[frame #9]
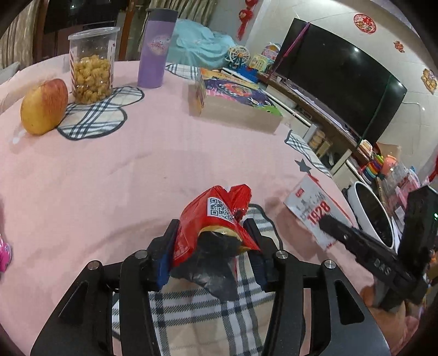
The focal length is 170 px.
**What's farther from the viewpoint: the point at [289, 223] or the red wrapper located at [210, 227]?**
point at [289, 223]

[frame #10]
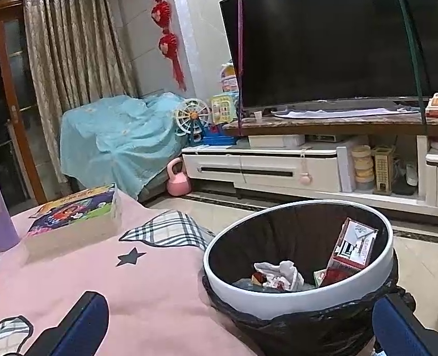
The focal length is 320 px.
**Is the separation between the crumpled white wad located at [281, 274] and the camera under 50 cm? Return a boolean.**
true

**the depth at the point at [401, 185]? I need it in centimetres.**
123.5

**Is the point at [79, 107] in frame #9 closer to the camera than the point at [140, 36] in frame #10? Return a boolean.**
true

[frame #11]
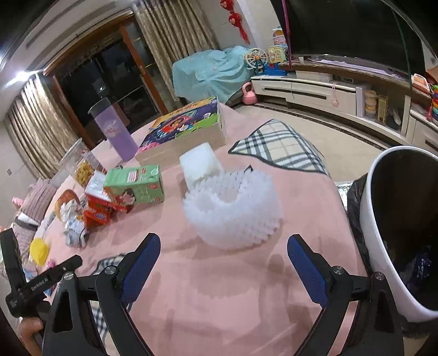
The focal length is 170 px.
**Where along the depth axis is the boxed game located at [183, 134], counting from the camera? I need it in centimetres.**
27.6

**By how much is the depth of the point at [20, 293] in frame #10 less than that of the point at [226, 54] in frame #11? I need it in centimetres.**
116.1

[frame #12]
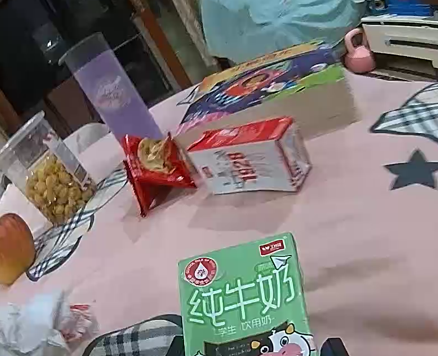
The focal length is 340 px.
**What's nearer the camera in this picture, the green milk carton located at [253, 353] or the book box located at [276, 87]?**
green milk carton

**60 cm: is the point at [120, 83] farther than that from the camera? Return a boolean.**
false

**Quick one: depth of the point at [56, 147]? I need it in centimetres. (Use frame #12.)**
44.2

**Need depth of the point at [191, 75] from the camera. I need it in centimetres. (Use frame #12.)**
272.6

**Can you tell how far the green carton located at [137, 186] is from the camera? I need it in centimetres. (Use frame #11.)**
20.7

